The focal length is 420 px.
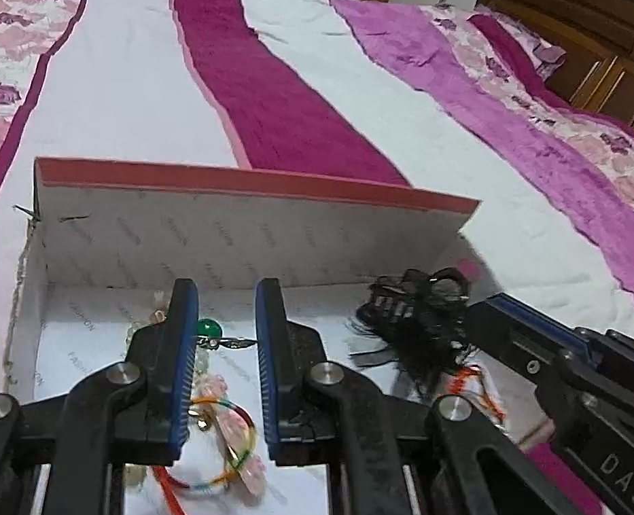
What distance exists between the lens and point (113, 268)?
21.0 cm

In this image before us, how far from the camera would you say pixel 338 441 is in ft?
0.235

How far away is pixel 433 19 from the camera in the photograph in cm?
122.8

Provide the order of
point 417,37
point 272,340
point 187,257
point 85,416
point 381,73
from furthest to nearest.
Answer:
point 417,37
point 381,73
point 187,257
point 272,340
point 85,416

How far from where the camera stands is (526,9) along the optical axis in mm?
1408

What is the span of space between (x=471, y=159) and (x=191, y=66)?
1.390 ft

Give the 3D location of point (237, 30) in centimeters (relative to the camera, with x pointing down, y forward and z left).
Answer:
(-48.3, 78.6, 15.5)

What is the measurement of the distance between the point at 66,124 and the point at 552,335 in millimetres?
390

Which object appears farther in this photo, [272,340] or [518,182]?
[518,182]

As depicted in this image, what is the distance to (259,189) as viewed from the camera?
206mm

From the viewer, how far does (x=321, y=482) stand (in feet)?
0.596

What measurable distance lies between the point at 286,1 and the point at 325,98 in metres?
0.577

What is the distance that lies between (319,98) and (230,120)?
19.0 centimetres

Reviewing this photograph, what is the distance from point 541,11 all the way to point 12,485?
1978 millimetres

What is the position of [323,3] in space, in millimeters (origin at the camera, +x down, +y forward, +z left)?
(-697, 1012, -49)

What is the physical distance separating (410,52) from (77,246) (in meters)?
1.056

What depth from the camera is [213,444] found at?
17.7cm

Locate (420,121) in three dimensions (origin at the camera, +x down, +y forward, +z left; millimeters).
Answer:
(-202, 614, -167)

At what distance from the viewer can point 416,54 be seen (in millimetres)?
1024

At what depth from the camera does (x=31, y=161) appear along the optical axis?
262 mm

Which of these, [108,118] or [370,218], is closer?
[370,218]

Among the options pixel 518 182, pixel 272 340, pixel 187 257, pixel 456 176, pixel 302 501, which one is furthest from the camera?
pixel 518 182

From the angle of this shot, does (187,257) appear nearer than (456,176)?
Yes
